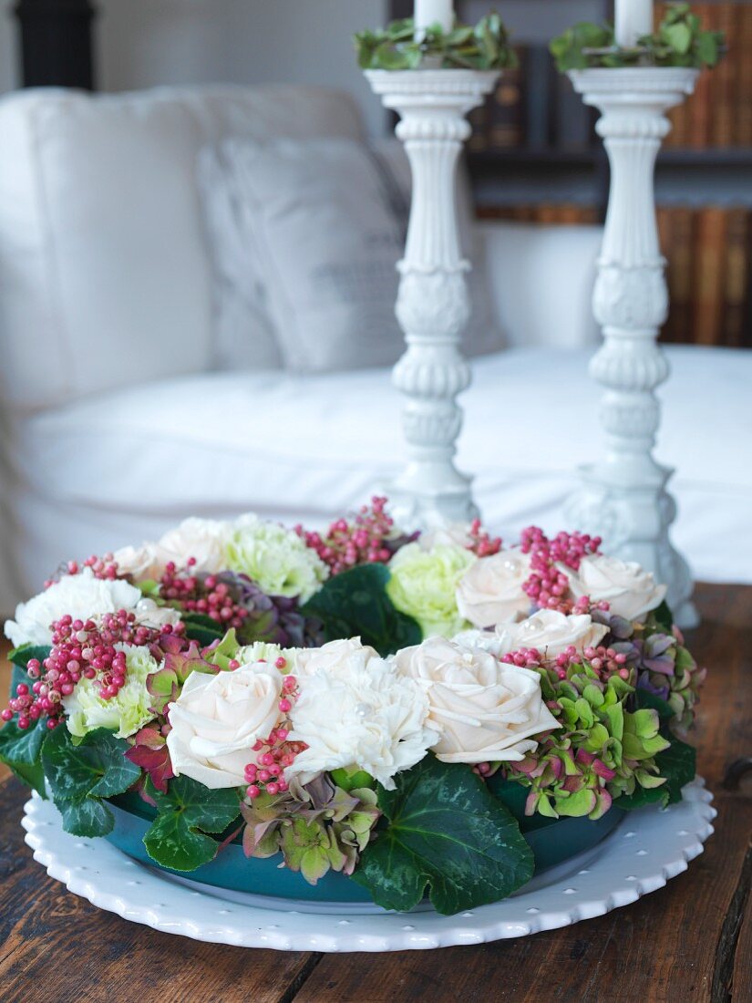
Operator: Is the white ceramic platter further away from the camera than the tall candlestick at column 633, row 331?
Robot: No.
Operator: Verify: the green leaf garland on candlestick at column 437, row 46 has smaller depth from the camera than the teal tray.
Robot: No.
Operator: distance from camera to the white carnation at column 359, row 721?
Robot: About 1.11 m.
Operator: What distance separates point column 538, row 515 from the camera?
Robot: About 2.40 m.
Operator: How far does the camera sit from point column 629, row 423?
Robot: About 1.77 m.
